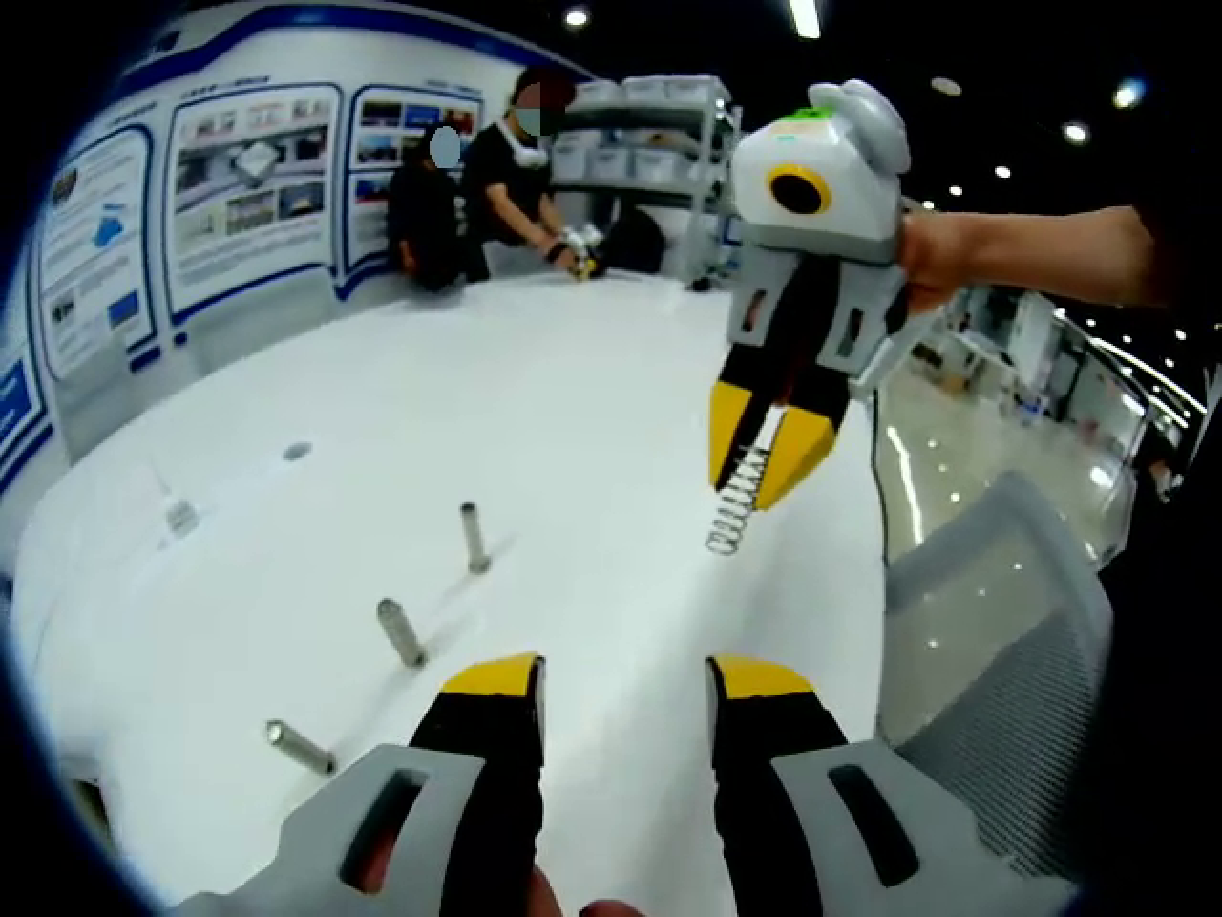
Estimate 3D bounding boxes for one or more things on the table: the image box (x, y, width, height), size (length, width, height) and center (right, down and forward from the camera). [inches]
metal cylindrical pin: [376, 598, 50, 69], [0.6, 0.4, 2.2], [-4.6, 4.0, 7.5] in
metal cylindrical pin: [460, 502, 31, 71], [0.6, 0.3, 2.2], [-3.6, 2.3, 10.3] in

